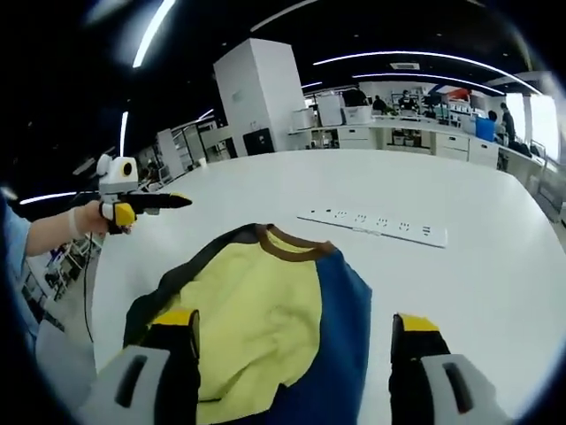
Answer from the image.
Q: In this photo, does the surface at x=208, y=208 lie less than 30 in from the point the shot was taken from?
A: yes
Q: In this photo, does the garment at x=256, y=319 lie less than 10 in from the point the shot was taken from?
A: yes
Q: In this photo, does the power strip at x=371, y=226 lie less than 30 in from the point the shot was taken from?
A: yes
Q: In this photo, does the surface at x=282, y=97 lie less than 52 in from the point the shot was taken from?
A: no
